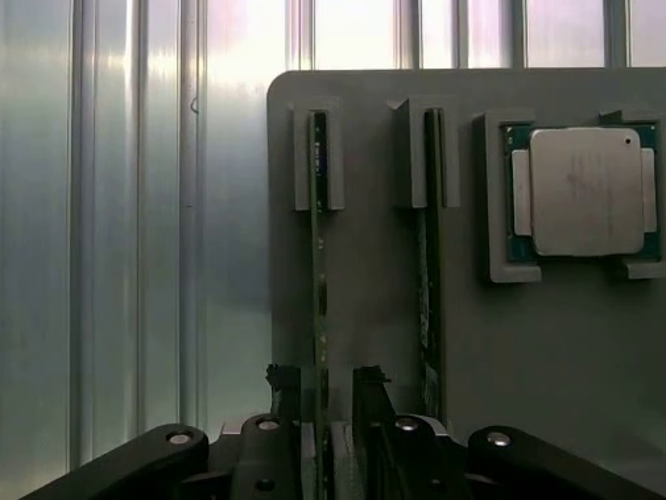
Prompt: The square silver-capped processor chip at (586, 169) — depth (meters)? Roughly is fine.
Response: It's about 0.17 meters away.

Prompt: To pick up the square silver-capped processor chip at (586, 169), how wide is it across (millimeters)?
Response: Something like 38 millimeters.

